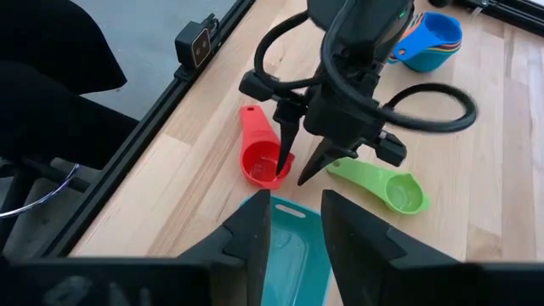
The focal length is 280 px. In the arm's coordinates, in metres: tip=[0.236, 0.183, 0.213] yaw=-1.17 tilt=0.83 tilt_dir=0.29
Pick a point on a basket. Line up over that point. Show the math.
Basket: at (292, 246)
Spot straight below the gripper: (255, 258)
Gap right in the image ≈ 0.043 m
Gap up in the image ≈ 0.011 m
Image right, in the arm's axes = (cos(yaw), sin(yaw)) = (cos(-1.17), sin(-1.17)) = (0.390, -0.921)
Image up, in the arm's axes = (-sin(yaw), cos(yaw)) = (0.921, 0.390)
Move = gap right × image right + gap up × image up = 0.043 × (0.390, -0.921) + 0.011 × (0.921, 0.390) = (0.027, -0.035) m
New position = tip + move = (0.236, 0.183) + (0.027, -0.035) = (0.263, 0.148) m
Distance to move = √(0.027² + (-0.035)²) = 0.044 m
Lined up before the move (within 0.02 m)? 0.044 ≥ 0.02, so no
